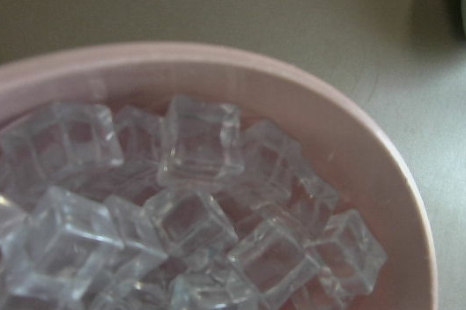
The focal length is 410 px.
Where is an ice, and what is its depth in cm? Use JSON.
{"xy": [55, 256], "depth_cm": 12.8}
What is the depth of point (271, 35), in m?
0.213
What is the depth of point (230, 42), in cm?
20.0
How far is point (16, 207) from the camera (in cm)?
12.8
